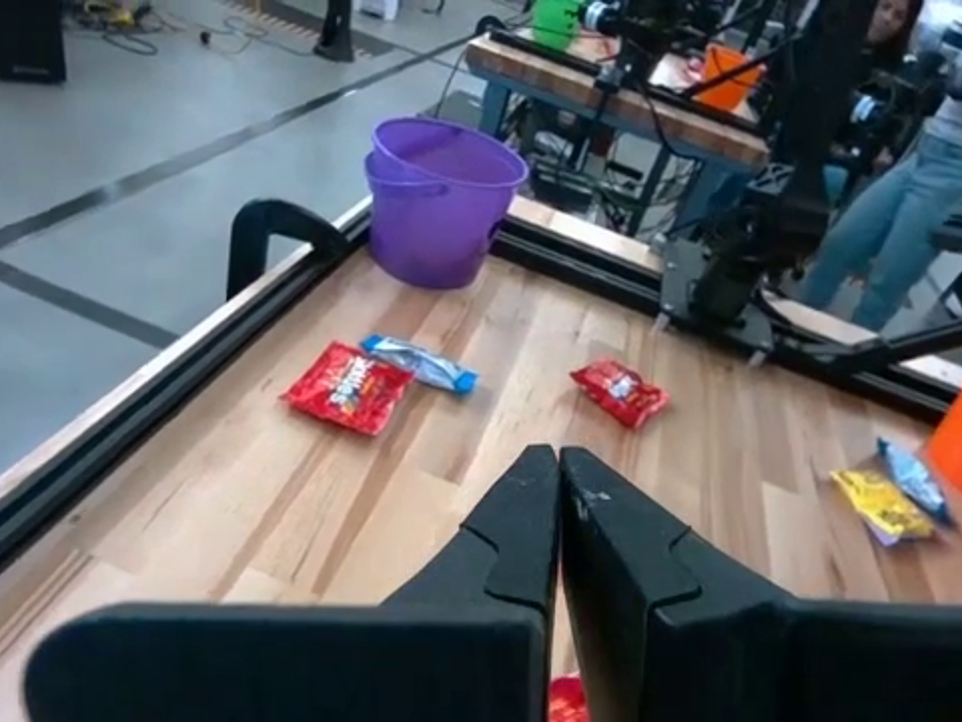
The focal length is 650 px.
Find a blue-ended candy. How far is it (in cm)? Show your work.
Position in the image: (433, 370)
Edges: (365, 340), (473, 387)
Apparent size = sqrt((473 - 365)**2 + (387 - 340)**2) = 118 px
Physical size ~ 9.4 cm
Distance = focal length * physical size / apparent size = 650 * 9.4 / 118 = 51.8 cm
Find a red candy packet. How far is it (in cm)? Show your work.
Position in the image: (349, 390)
Edges: (307, 371), (394, 408)
Apparent size = sqrt((394 - 307)**2 + (408 - 371)**2) = 95 px
Physical size ~ 6.9 cm
Distance = focal length * physical size / apparent size = 650 * 6.9 / 95 = 47.2 cm
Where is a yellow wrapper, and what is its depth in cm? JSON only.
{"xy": [880, 502], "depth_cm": 53.9}
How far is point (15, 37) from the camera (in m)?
2.571
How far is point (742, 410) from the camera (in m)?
0.605
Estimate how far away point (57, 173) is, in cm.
219.5
